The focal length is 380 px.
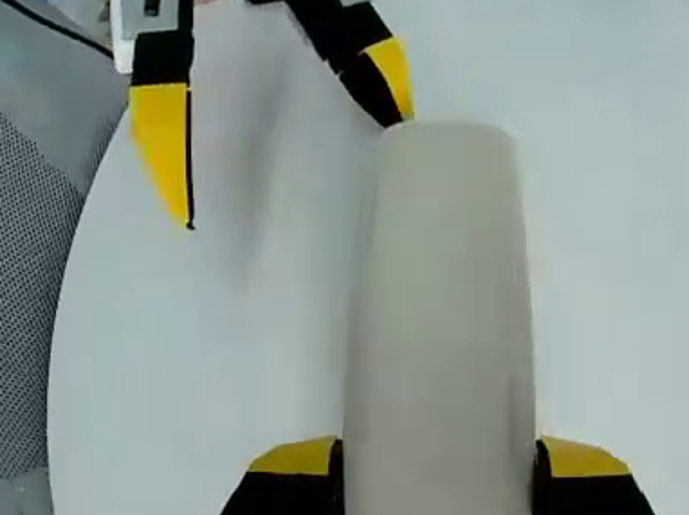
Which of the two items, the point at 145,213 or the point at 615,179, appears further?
the point at 145,213

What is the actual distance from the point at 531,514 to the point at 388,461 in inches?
1.71

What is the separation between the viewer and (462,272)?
11.1 centimetres

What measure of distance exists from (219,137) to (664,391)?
0.860 feet

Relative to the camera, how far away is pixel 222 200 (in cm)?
19.3

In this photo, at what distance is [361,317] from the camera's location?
0.115 metres

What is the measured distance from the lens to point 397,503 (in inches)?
3.49

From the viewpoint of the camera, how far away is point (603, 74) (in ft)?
0.559

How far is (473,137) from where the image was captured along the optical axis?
0.127m

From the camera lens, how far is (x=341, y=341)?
148mm

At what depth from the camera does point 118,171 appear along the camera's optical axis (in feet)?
0.777

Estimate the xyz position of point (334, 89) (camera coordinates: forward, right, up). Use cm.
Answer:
(20.7, -0.9, 9.7)

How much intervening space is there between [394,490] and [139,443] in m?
0.136

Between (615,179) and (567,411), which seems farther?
(615,179)

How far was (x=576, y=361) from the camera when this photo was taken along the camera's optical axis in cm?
12.0

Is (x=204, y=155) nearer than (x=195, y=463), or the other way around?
(x=195, y=463)

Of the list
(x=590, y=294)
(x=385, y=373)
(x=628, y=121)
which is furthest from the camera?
(x=628, y=121)

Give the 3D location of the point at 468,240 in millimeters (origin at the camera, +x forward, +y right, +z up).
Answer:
(115, 38, 6)

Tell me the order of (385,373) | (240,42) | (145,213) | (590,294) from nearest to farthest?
(385,373) < (590,294) < (145,213) < (240,42)

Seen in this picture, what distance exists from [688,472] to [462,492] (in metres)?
0.104

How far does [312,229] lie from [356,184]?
0.095 ft

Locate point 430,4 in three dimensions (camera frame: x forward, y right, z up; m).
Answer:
(0.229, 0.051, 0.185)

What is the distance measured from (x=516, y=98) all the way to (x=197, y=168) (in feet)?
0.598
